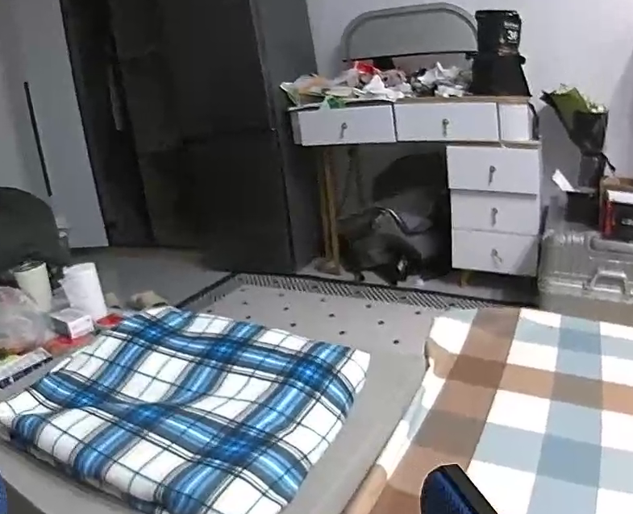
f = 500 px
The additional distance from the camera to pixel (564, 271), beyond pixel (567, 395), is 2.9 feet.
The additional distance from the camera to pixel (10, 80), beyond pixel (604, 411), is 6.8 feet.
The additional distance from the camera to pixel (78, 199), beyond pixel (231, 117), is 2.2 feet.
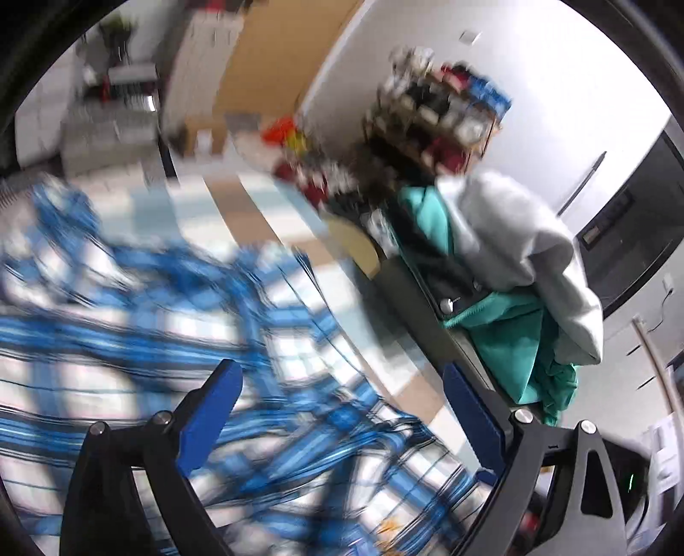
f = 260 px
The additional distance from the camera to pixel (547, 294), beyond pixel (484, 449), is 0.7 feet.
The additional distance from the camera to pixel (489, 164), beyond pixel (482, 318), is 2.5 feet.
